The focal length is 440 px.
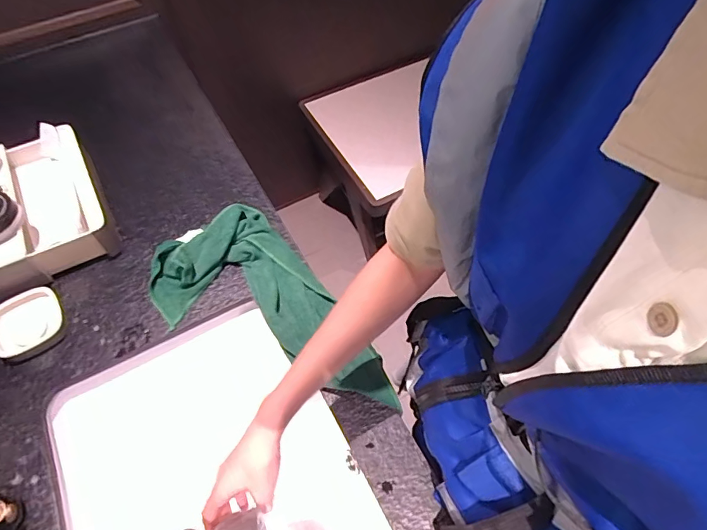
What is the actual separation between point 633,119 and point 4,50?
3.796 ft

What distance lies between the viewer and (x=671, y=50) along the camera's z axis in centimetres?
16.8

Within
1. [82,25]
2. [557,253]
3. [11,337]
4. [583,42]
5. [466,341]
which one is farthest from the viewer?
[82,25]

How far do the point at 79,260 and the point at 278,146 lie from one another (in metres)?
1.235

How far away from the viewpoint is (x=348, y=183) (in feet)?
5.023

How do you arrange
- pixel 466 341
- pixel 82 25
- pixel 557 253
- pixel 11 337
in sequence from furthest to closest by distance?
1. pixel 82 25
2. pixel 11 337
3. pixel 466 341
4. pixel 557 253

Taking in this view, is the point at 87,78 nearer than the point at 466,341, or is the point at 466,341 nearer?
the point at 466,341

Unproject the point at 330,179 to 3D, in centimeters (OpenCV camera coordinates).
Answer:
(-8.7, -31.6, 164.2)

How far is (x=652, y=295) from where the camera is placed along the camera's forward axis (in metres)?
0.177

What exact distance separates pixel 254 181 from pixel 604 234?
0.616 metres

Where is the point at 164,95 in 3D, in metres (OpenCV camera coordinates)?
(-0.370, -0.330, 0.860)

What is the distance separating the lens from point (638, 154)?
171 millimetres

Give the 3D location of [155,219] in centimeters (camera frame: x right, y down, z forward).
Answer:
(-31.3, -7.1, 69.5)

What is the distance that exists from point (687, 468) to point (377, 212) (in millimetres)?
1124

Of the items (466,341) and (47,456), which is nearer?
(466,341)

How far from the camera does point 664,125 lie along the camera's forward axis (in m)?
0.162

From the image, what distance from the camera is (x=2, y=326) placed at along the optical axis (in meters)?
0.580

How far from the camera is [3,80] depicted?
94.2 cm

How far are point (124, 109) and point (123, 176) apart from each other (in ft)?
0.564

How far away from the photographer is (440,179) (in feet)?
0.856

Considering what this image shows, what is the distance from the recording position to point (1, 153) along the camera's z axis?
0.674 meters

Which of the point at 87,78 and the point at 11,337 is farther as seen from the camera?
the point at 87,78

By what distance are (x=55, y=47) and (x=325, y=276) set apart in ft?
3.351
